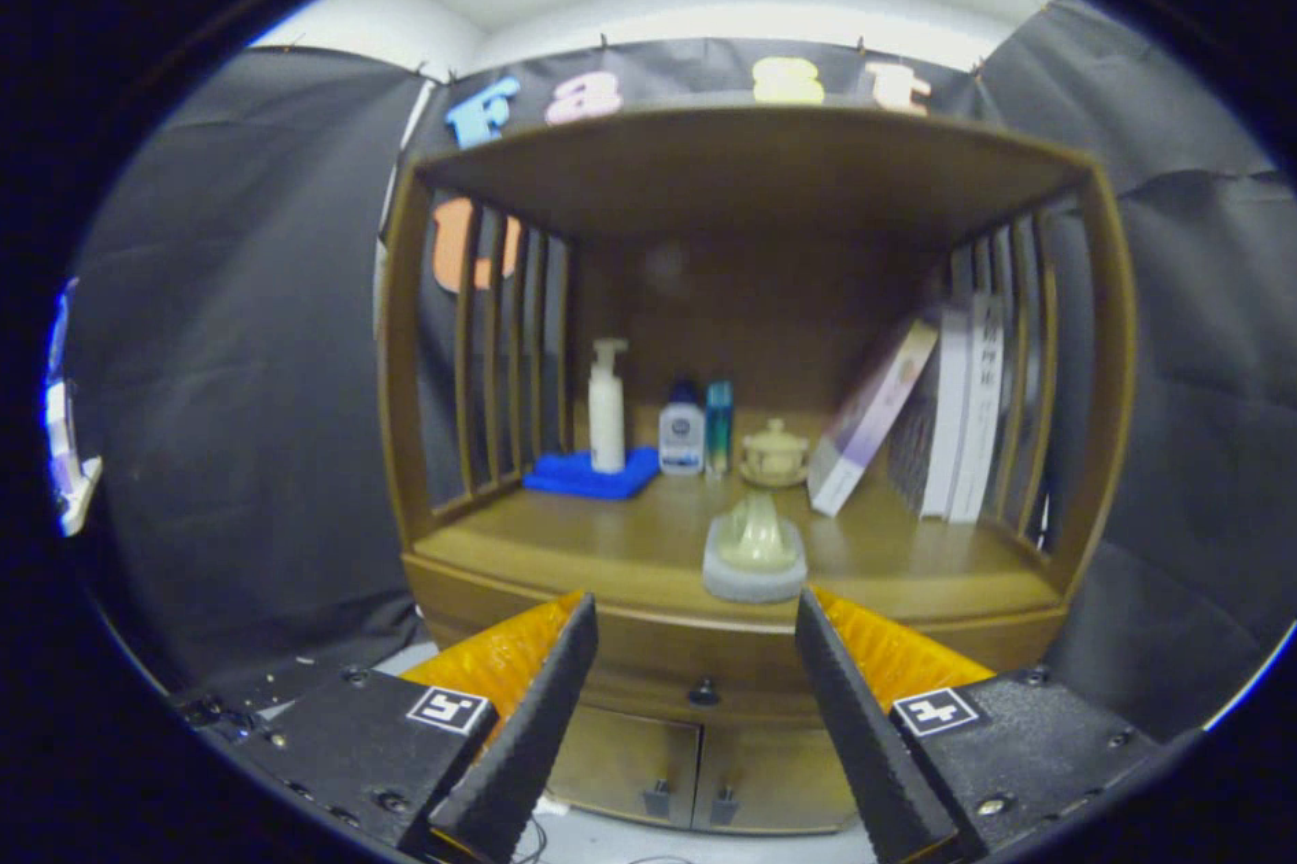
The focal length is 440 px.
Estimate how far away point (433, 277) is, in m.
0.92
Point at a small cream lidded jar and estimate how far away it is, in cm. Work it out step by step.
Position in the image: (775, 454)
Edge pixels: (741, 449), (808, 456)
Size in the image = √((808 - 741)² + (456 - 449)²) = 67 px
Actual size ≈ 8.3 cm
Distance = focal length · actual size / size in the image = 440 · 8.3 / 67 = 54.5 cm
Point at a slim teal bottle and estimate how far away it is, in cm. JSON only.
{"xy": [719, 427], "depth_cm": 57.7}
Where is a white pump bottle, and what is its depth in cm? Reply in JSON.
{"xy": [606, 406], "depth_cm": 54.6}
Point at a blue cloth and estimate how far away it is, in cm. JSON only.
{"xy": [591, 476], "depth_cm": 49.3}
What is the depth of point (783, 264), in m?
0.55
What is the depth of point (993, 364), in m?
0.37
